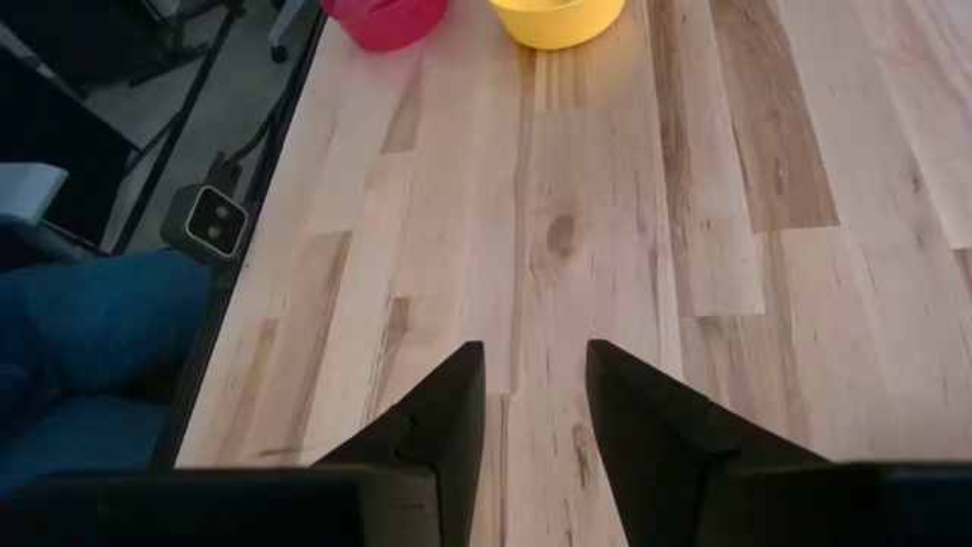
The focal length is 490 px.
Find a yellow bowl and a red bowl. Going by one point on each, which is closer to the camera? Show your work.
Yellow bowl: at (555, 32), depth ≈ 37.4 cm
Red bowl: at (383, 23), depth ≈ 43.3 cm
Depths: 37.4 < 43.3
Closer: yellow bowl
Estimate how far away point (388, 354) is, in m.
0.31
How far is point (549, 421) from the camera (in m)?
0.27
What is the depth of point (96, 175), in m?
1.99
